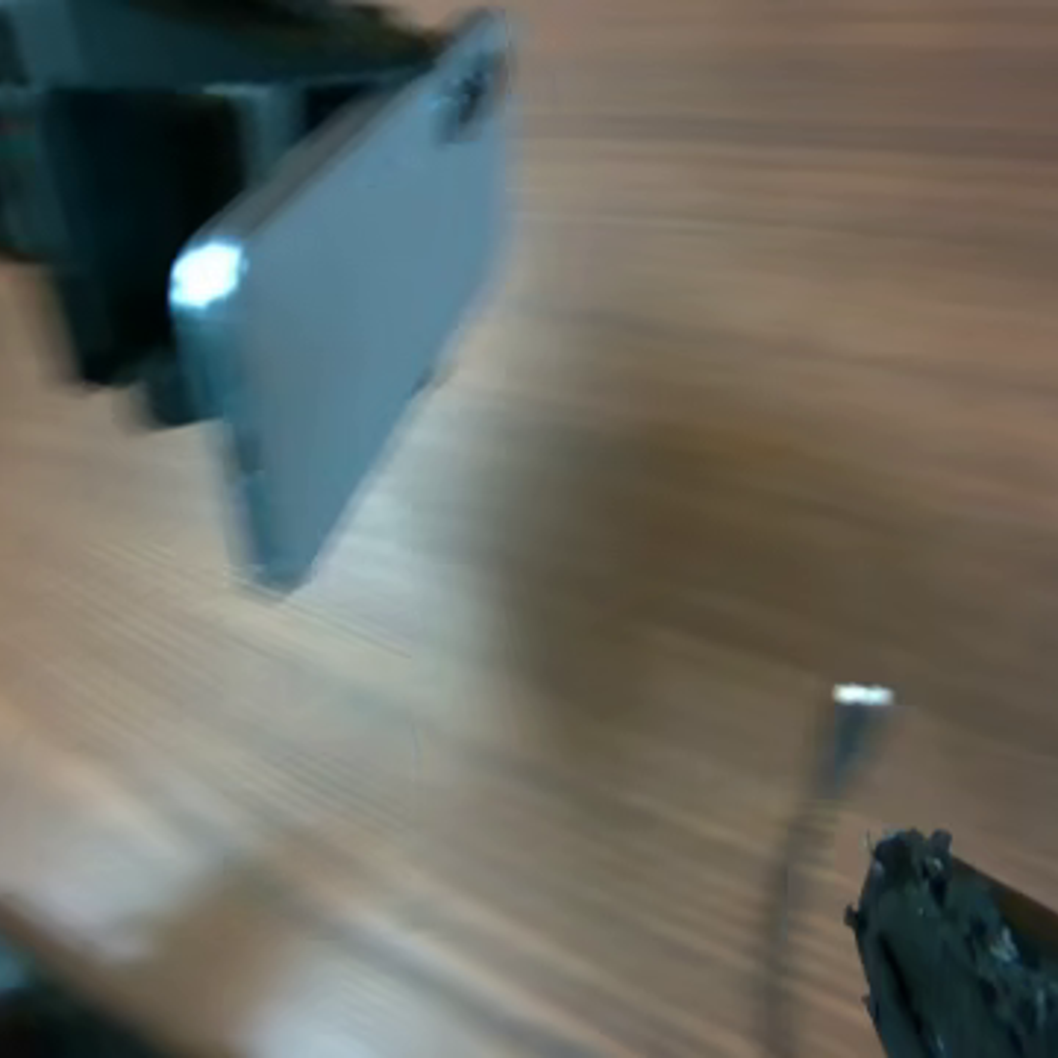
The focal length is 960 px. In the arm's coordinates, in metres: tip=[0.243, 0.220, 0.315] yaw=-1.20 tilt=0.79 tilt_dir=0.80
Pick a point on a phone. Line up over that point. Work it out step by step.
Phone: at (330, 280)
Going straight down, the gripper lands at: (720, 813)
Offset right in the picture ~ -0.031 m
Offset up in the picture ~ 0.094 m
Picture right, in the arm's axes = (cos(yaw), sin(yaw)) = (cos(-1.20), sin(-1.20)) = (0.362, -0.932)
Picture up, in the arm's axes = (-sin(yaw), cos(yaw)) = (0.932, 0.362)
Move = offset right * picture right + offset up * picture up = -0.031 * (0.362, -0.932) + 0.094 * (0.932, 0.362) = (0.076, 0.063) m
Goal = tip + move = (0.243, 0.220) + (0.076, 0.063) = (0.319, 0.283) m
Length of the move = sqrt(0.076**2 + 0.063**2) = 0.099 m
Lined up already (within 0.02 m)? 0.099 >= 0.02, so no
